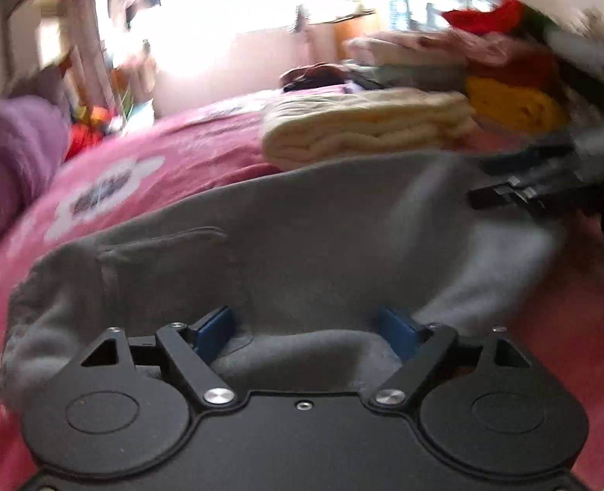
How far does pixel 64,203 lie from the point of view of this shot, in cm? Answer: 39.5 centimetres
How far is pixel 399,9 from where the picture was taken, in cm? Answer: 140.0 centimetres
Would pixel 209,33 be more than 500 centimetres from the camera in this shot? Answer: Nope
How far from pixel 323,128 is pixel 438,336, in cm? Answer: 23.2 centimetres
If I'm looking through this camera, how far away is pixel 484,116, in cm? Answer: 38.3 centimetres
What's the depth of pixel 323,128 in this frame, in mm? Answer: 266 millimetres
